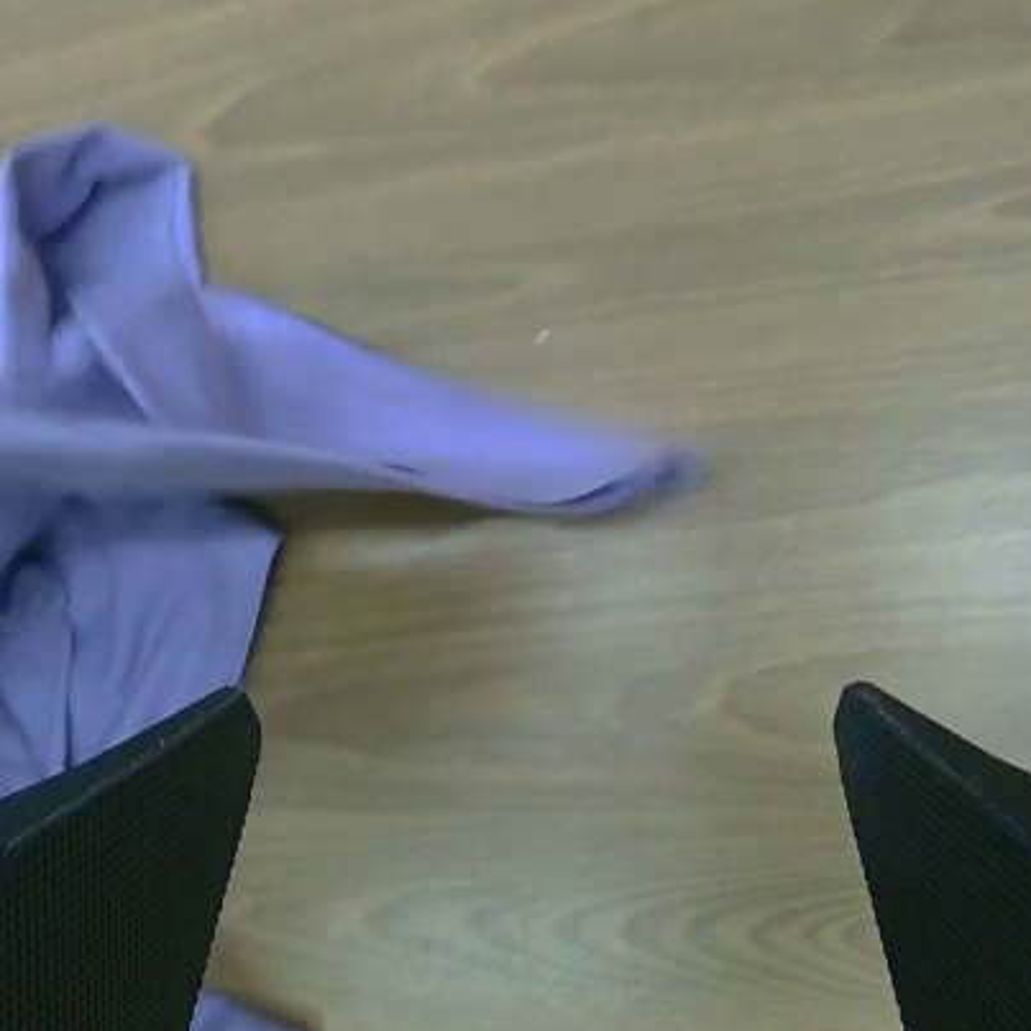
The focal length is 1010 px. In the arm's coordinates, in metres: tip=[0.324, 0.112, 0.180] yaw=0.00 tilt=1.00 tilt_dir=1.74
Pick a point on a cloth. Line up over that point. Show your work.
Cloth: pixel (19, 620)
Where the gripper would land: (703, 695)
Error right in the picture ≈ -0.245 m
Error up in the picture ≈ 0.029 m
Picture right, in the arm's axes = (cos(yaw), sin(yaw)) = (cos(0.00), sin(0.00)) = (1.000, 0.000)
Picture up, in the arm's axes = (-sin(yaw), cos(yaw)) = (0.000, 1.000)
Move = error right × picture right + error up × picture up = -0.245 × (1.000, 0.000) + 0.029 × (0.000, 1.000) = (-0.245, 0.029) m
Target = tip + move = (0.324, 0.112) + (-0.245, 0.029) = (0.079, 0.141) m
Length of the move = √((-0.245)² + 0.029²) = 0.247 m
Lined up before moving (within 0.02 m)? 0.247 ≥ 0.02, so no
